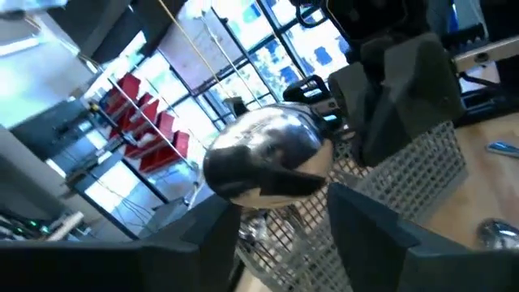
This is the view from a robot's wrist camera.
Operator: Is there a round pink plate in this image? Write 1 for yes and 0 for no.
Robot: 0
